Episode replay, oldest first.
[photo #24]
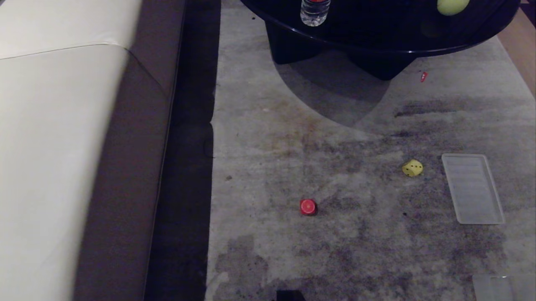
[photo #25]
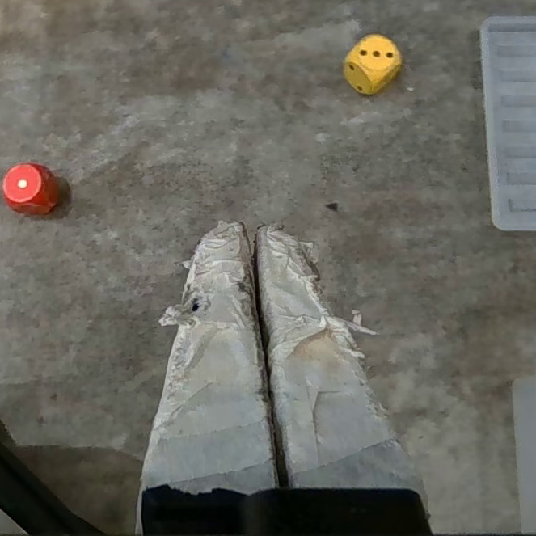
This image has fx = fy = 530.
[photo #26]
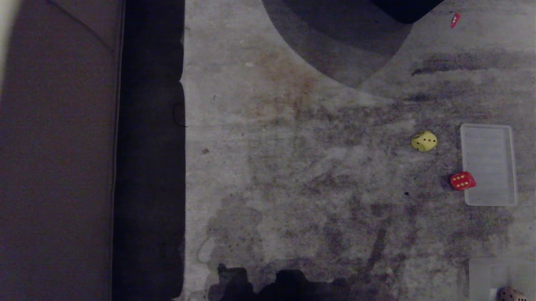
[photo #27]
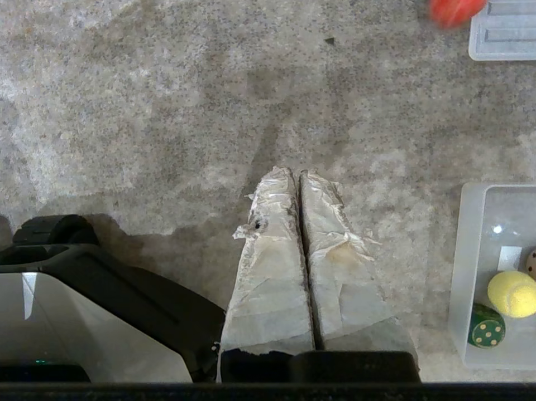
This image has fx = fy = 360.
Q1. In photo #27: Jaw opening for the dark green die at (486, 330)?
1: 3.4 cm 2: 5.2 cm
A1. 2

